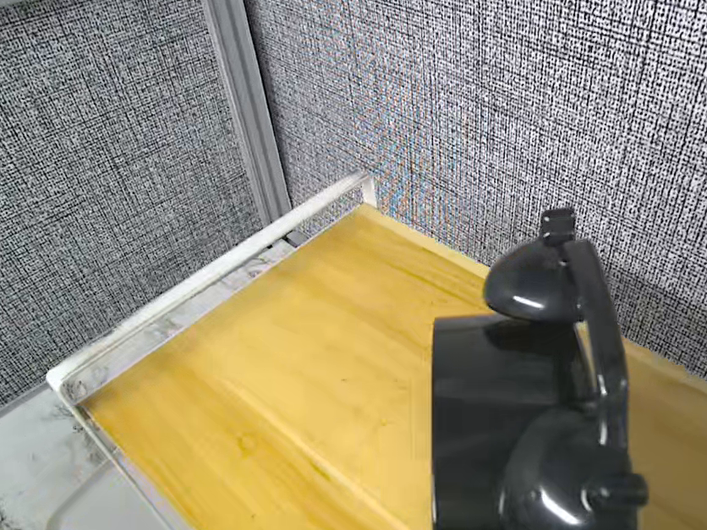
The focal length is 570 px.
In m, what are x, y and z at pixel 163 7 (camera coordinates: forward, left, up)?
(0.778, 0.223, 0.289)

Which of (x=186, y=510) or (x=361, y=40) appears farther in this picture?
(x=361, y=40)

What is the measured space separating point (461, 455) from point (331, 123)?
0.700 m

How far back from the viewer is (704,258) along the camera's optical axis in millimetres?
443

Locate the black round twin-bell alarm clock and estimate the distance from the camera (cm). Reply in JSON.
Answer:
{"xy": [517, 470], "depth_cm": 12.4}

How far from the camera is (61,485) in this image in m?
0.662

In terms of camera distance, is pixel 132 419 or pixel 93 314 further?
pixel 93 314

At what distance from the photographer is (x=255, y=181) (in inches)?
37.21

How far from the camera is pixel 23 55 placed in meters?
0.710

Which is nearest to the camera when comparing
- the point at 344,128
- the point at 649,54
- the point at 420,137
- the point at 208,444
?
the point at 208,444

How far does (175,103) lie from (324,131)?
7.83 inches

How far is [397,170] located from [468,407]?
23.68 inches

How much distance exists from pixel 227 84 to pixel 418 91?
1.123ft

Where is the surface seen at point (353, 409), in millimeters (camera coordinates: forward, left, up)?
(264, -1, -64)

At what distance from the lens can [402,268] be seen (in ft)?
1.092

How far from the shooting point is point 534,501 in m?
0.116

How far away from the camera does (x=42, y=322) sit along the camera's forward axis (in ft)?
2.758

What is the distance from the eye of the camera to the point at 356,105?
73.8cm
